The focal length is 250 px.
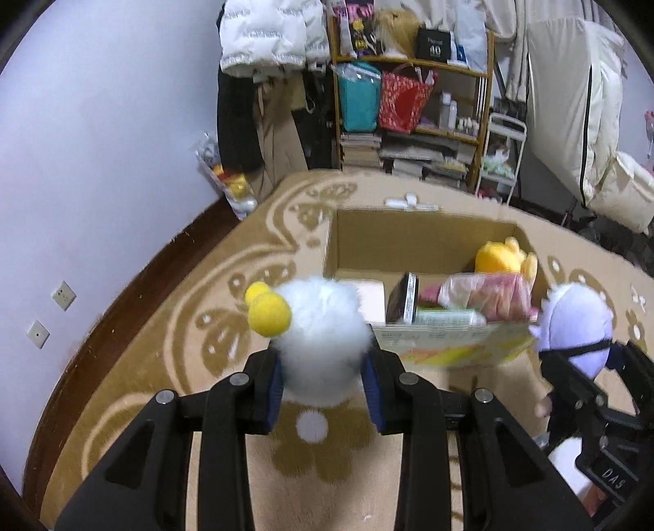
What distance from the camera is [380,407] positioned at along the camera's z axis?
69 millimetres

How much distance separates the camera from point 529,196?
109.9cm

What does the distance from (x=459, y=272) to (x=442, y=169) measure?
934 millimetres

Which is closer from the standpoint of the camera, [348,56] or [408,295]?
[408,295]

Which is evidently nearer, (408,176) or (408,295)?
(408,295)

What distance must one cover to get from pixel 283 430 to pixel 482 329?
0.683 feet

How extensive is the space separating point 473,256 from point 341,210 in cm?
18.9

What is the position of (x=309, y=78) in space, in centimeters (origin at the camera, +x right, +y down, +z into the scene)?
(-6.8, -90.0, 96.3)

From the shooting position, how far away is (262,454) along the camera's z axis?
0.191 m

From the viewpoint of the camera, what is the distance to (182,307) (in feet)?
1.103

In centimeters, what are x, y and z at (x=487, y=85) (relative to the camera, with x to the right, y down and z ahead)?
(67.3, -74.4, 66.8)

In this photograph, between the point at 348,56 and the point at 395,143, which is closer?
the point at 348,56

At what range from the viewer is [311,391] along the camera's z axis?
0.096 m

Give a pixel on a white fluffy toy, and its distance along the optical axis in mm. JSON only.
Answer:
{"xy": [323, 339], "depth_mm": 95}

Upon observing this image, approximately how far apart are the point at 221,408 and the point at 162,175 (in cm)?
114.9

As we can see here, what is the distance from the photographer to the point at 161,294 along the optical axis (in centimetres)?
96.9

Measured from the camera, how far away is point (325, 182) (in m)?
0.593

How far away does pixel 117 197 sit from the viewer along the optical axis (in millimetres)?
718
